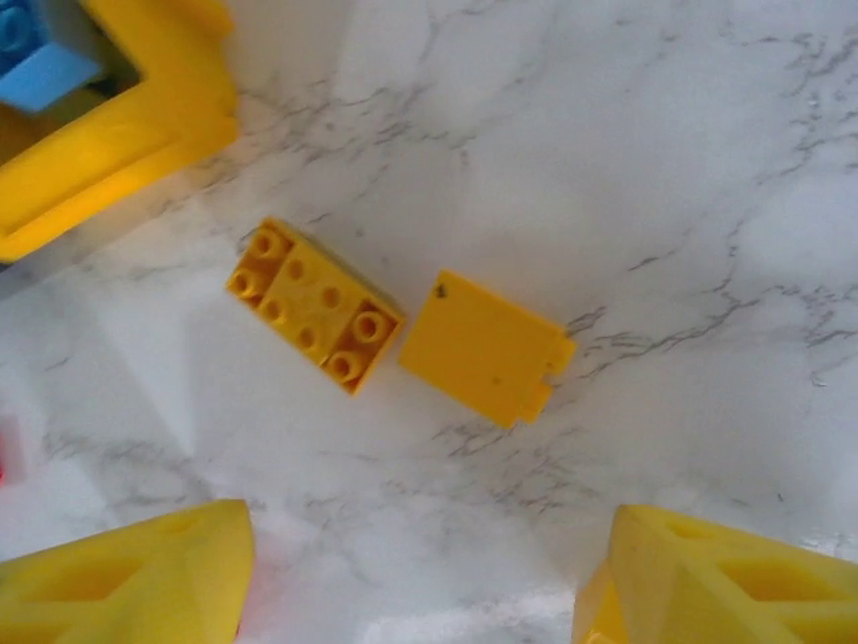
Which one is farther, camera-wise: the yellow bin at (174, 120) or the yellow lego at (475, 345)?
the yellow bin
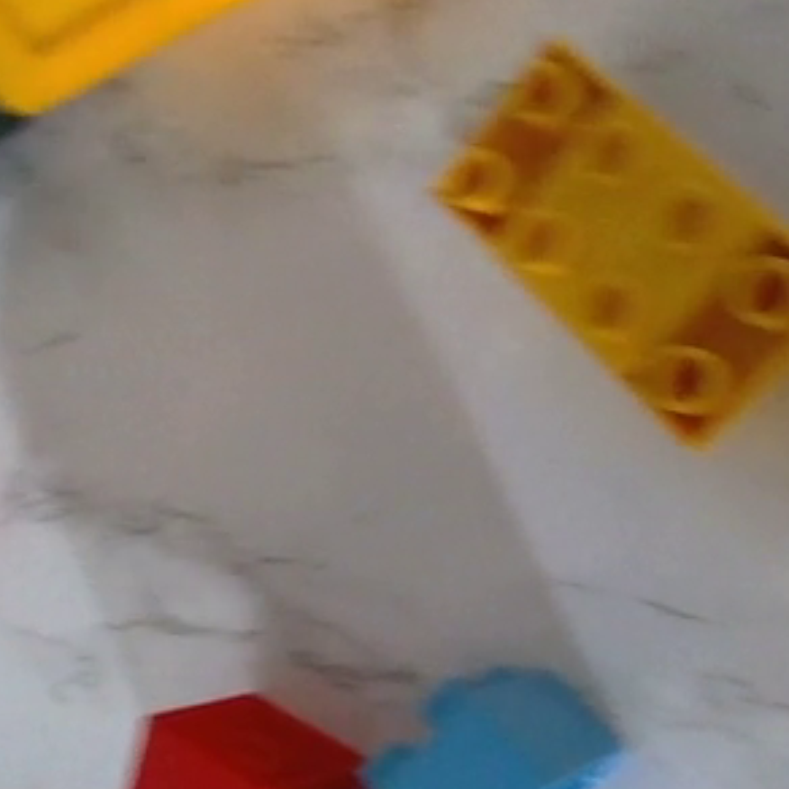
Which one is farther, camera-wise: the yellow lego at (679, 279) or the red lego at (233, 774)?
the red lego
